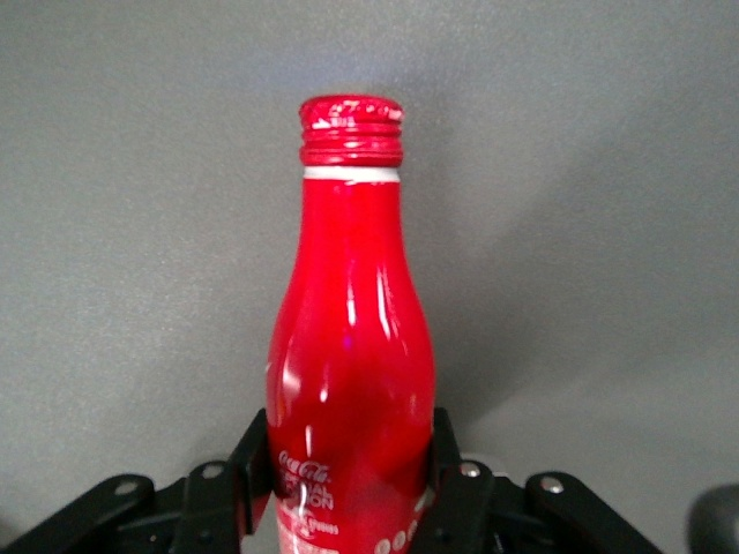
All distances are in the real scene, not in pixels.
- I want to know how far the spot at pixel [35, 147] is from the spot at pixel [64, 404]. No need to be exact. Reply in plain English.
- About 96 millimetres.
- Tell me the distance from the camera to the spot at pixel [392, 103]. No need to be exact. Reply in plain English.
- Estimated at 105 millimetres.
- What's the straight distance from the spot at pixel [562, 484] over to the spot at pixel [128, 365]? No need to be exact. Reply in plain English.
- Best guess: 152 millimetres.
